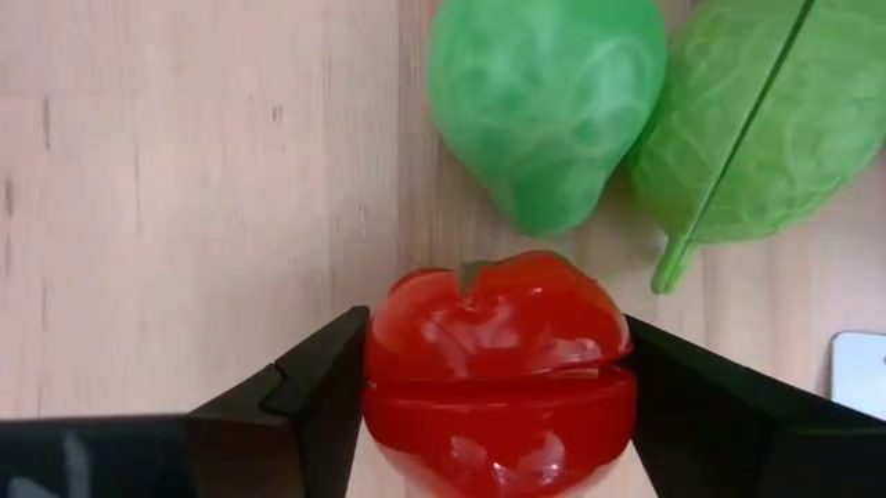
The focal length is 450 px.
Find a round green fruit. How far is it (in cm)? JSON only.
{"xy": [547, 103], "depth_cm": 8.3}
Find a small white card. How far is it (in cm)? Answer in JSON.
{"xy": [859, 374], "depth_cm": 13.6}
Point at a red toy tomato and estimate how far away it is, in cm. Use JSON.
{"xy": [499, 361], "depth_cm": 7.7}
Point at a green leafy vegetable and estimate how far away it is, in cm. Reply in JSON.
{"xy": [748, 126], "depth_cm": 9.0}
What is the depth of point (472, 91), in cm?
8.8
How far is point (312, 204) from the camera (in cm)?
12.4
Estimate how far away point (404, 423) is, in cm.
7.7
